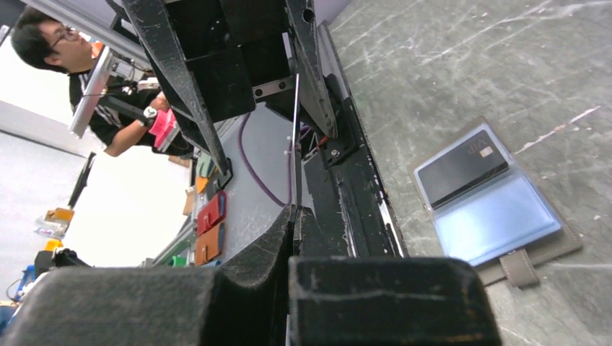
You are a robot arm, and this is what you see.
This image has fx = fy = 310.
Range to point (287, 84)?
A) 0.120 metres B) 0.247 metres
B) 0.247 metres
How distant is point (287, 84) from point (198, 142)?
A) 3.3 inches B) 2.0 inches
A) 3.3 inches
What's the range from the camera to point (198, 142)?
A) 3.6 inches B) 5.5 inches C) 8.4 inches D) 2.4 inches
C) 8.4 inches
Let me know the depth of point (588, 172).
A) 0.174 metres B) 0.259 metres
B) 0.259 metres
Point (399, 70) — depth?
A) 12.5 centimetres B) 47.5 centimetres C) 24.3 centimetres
B) 47.5 centimetres
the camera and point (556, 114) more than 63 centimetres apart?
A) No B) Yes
A) No
